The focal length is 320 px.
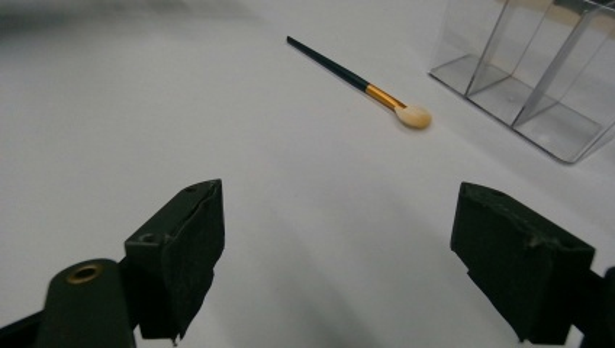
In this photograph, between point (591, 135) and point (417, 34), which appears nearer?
point (591, 135)

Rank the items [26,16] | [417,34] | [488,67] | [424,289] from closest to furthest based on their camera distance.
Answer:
1. [424,289]
2. [488,67]
3. [417,34]
4. [26,16]

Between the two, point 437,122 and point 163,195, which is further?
point 437,122

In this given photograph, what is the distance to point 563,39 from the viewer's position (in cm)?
17.4

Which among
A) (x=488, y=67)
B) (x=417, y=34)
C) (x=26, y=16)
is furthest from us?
(x=26, y=16)

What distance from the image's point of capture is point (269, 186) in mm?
193

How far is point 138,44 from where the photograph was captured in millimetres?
314

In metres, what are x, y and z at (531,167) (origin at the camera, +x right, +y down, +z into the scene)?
(0.141, -0.004, 0.197)

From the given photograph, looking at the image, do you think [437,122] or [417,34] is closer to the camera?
[437,122]

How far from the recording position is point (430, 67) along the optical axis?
0.857ft

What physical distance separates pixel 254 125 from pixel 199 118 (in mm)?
44

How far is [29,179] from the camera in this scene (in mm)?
206

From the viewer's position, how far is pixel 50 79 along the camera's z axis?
0.916 feet

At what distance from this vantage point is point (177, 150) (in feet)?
0.711

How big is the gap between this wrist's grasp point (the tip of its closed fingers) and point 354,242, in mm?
65

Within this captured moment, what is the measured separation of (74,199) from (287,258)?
0.140 m

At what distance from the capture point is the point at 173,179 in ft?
0.658

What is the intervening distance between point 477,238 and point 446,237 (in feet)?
0.283

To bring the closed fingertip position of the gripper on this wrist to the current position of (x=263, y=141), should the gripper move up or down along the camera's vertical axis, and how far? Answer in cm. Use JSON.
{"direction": "up", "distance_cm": 2.9}

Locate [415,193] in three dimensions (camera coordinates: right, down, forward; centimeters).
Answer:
(6.4, 1.2, 18.6)

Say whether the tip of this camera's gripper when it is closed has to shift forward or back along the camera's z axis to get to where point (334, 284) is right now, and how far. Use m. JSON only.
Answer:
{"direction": "forward", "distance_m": 0.041}

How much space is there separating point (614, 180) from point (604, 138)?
0.026m

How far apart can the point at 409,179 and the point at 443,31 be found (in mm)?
126

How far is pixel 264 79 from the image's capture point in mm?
267

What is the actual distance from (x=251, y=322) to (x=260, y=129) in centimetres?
12.9

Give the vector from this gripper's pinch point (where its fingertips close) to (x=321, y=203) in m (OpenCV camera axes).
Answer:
(-0.001, 0.011, 0.072)

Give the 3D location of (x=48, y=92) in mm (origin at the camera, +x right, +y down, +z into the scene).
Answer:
(-220, -70, 267)
